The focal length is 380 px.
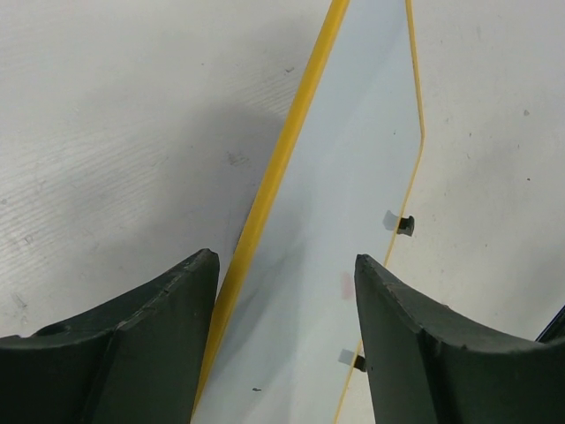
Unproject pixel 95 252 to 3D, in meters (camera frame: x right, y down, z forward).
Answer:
(-0.142, 0.031, 0.294)

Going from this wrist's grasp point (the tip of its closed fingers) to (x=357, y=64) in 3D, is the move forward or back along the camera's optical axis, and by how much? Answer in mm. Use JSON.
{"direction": "forward", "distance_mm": 44}

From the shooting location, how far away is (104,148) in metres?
0.30

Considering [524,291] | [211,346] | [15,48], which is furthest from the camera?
[524,291]

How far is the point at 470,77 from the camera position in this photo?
1.587 ft

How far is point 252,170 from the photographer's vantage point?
351mm

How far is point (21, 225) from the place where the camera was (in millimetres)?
273

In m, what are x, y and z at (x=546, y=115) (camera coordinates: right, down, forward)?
(0.405, -0.148, 0.565)

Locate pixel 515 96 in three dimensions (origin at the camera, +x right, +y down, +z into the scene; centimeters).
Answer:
(33.1, -16.4, 52.8)

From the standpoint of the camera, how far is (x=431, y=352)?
6.1 centimetres

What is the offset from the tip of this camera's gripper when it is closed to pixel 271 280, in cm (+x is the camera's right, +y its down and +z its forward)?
(-0.6, 1.0, 1.4)

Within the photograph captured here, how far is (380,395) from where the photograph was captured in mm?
98

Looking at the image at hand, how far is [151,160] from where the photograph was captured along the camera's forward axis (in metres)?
0.31

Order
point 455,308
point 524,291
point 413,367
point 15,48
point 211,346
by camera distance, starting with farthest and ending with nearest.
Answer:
point 524,291 > point 455,308 > point 15,48 > point 211,346 > point 413,367

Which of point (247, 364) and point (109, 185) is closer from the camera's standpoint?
point (247, 364)

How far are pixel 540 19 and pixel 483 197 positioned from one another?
29.7 cm

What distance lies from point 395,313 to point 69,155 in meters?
0.28

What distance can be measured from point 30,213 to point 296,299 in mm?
208

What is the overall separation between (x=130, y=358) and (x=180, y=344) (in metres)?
0.03

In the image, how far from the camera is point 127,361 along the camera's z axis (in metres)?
0.07

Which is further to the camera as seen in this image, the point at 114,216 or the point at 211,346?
the point at 114,216

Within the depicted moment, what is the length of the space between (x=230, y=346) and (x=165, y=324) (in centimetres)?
5.7

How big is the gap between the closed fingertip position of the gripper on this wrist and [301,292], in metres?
0.05

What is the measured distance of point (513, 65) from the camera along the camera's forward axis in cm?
52.5

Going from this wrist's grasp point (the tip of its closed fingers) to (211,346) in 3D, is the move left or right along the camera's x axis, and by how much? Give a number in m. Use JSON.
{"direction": "left", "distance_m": 0.026}

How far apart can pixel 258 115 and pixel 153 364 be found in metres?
0.29
